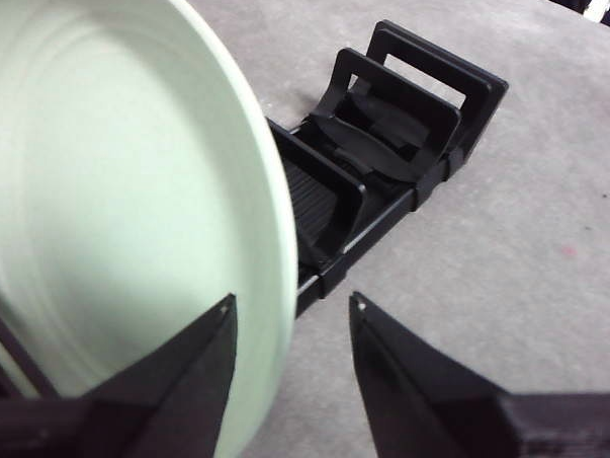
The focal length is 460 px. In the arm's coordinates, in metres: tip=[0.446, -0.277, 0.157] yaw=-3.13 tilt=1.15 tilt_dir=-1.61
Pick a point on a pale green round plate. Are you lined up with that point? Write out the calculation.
Pale green round plate: pixel (127, 202)
Where the gripper would land if lowered straight down: (293, 308)
Gap right in the picture ≈ -0.064 m
Gap up in the picture ≈ 0.061 m
Picture right, in the arm's axes = (cos(yaw), sin(yaw)) = (cos(-3.13), sin(-3.13)) = (-1.000, -0.012)
Picture up, in the arm's axes = (-sin(yaw), cos(yaw)) = (0.012, -1.000)
Move = gap right × picture right + gap up × picture up = -0.064 × (-1.000, -0.012) + 0.061 × (0.012, -1.000) = (0.065, -0.060) m
Target = tip + move = (0.446, -0.277) + (0.065, -0.060) = (0.511, -0.337) m
Length of the move = √(0.065² + (-0.060)²) = 0.088 m
Lined up (within 0.02 m)? 0.088 ≥ 0.02, so no
